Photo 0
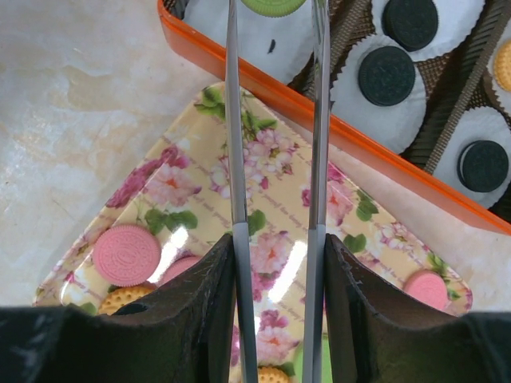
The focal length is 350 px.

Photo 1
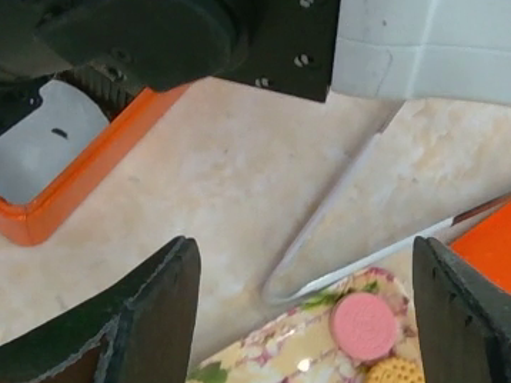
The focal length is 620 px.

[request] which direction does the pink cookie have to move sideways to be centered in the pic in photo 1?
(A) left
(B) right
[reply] A
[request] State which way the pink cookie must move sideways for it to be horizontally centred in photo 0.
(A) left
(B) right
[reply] B
